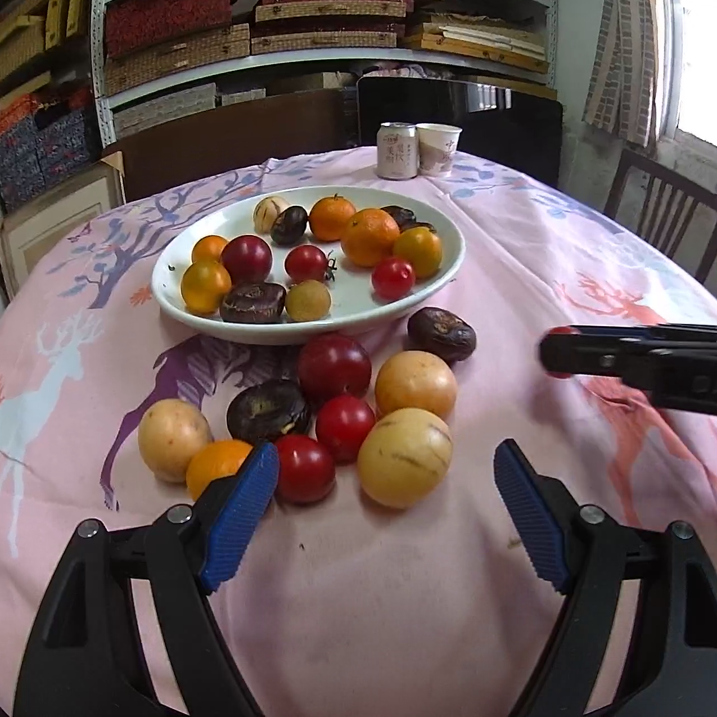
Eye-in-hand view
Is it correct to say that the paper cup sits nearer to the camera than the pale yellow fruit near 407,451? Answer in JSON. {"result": "no"}
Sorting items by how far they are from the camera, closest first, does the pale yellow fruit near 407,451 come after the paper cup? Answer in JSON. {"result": "no"}
